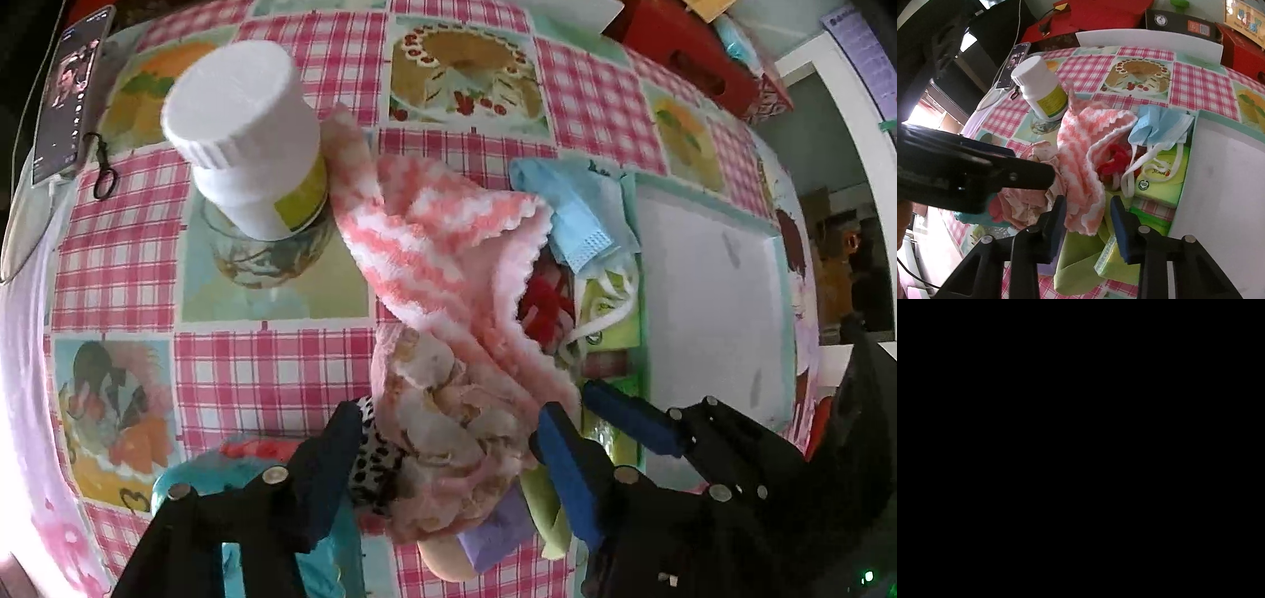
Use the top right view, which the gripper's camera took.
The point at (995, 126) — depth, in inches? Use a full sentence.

From the viewpoint of this photo, the point at (995, 126) is 12.2 inches away.

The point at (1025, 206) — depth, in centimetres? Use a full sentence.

The point at (1025, 206) sits 13.5 centimetres from the camera.

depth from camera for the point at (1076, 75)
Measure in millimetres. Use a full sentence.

The camera is separated from the point at (1076, 75) by 300 millimetres.

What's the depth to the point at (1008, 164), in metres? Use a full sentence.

The depth of the point at (1008, 164) is 0.085 metres.

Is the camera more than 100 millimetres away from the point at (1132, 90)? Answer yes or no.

yes

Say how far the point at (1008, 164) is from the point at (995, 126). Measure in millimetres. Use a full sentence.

From the point at (1008, 164) to the point at (995, 126) it is 276 millimetres.

